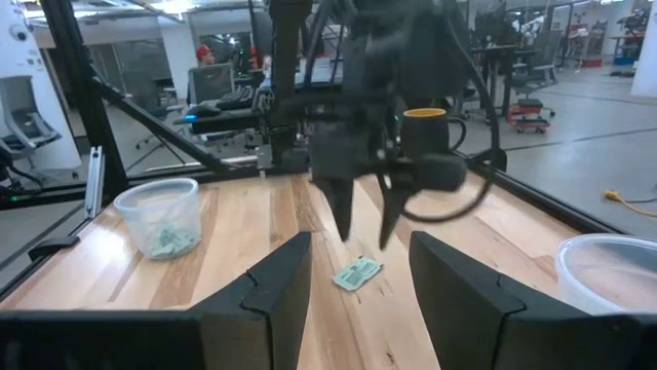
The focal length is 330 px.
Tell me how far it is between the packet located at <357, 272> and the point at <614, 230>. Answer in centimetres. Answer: 32.2 centimetres
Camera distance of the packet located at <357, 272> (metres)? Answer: 0.392 metres
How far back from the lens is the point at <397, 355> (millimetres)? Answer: 287 millimetres
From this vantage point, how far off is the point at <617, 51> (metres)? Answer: 3.863 metres
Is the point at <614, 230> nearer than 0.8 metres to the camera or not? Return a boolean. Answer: True
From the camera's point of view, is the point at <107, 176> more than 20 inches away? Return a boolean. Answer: True
